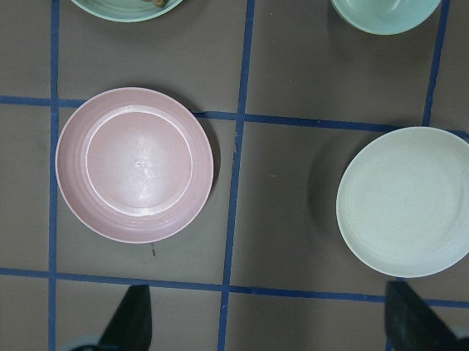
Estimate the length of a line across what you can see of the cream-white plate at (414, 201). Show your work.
True size ≈ 20.0 cm
Opposite edges: (414, 127), (414, 277)
Size in pixels = 277 − 127 = 150 px
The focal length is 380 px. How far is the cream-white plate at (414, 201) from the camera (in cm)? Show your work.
Distance = focal length × true size ÷ size in pixels = 380 × 20.0 ÷ 150 = 50.7 cm
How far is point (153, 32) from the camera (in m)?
0.486
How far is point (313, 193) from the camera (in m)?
0.519
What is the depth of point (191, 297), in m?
0.541
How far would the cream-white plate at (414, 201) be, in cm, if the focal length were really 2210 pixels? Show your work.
Distance = focal length × true size ÷ size in pixels = 2210 × 20.0 ÷ 150 = 294.7 cm
